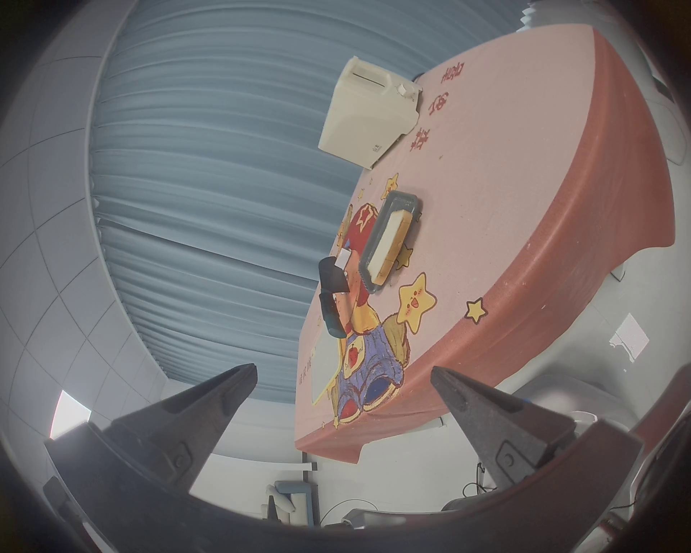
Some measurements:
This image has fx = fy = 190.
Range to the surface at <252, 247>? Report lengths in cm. Around 119.7cm.
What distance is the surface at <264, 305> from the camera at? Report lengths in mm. Around 1517mm.
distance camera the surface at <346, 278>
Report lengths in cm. Around 45.4cm.
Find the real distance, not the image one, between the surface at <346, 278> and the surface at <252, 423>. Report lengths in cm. Around 377.7cm.
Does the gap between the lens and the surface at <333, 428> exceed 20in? No.
